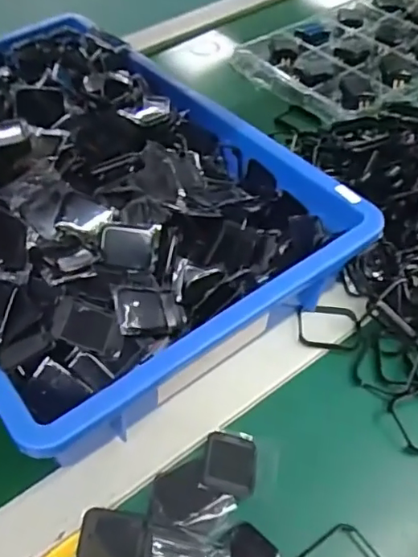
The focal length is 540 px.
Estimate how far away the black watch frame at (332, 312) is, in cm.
41.0
